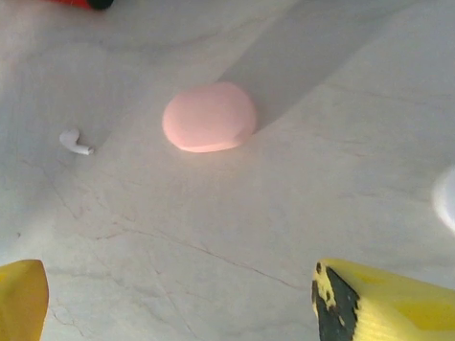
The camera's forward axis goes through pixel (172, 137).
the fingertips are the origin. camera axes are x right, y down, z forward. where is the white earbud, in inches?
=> (-3.4, -1.3, 8.6)
